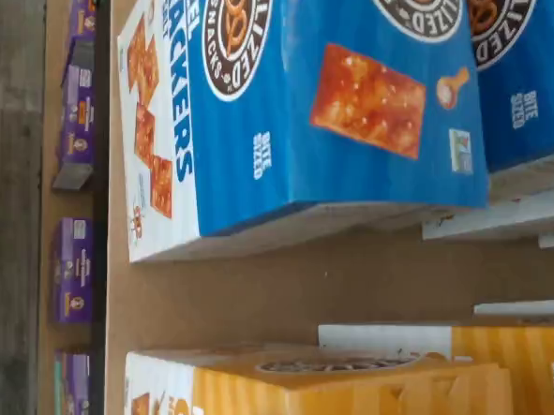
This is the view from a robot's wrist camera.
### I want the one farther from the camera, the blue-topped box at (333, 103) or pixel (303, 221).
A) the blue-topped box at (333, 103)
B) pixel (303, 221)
B) pixel (303, 221)

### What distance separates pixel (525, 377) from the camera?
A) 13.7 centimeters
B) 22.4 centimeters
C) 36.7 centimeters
B) 22.4 centimeters

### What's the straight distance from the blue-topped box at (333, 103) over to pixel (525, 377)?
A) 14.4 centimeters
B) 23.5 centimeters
A) 14.4 centimeters

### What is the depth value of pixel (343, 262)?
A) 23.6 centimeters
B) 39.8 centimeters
B) 39.8 centimeters

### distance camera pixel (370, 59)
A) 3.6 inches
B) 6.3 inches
B) 6.3 inches

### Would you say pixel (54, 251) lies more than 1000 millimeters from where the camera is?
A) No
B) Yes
A) No

